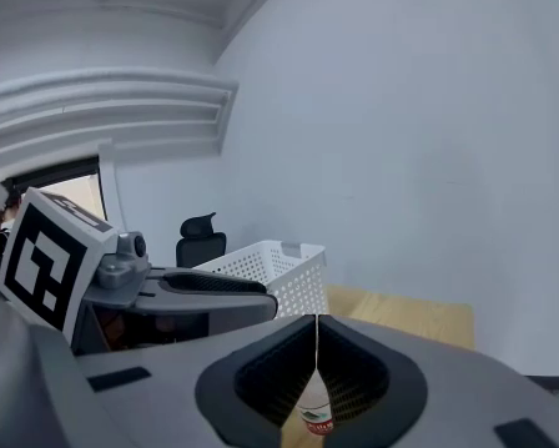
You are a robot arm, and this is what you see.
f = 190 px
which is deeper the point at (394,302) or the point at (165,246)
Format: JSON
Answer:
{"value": "point at (165,246)"}
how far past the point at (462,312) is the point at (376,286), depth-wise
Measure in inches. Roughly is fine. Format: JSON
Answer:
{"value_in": 23}
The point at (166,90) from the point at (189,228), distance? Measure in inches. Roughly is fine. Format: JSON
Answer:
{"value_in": 41}
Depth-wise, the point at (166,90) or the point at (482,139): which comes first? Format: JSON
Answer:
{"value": "point at (482,139)"}
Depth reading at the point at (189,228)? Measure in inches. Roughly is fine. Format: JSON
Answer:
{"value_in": 55}
